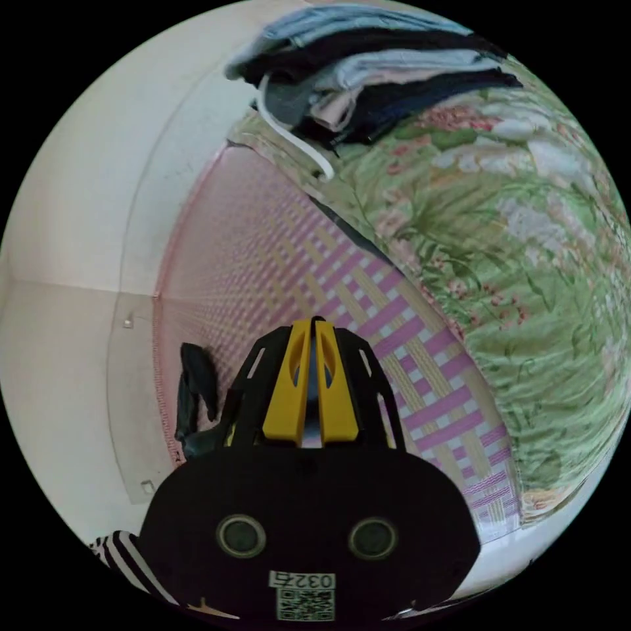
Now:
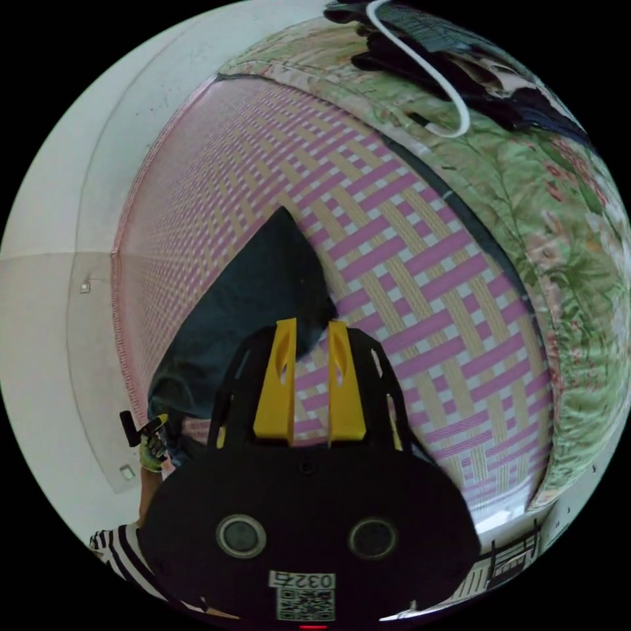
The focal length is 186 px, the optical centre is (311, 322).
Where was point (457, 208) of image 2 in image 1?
[343, 226]
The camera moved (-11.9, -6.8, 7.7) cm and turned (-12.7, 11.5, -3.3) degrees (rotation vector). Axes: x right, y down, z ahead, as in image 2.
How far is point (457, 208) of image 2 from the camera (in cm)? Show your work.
In image 1: (343, 226)
Lens distortion: too large to triangulate
Depth ≈ 11.2 cm
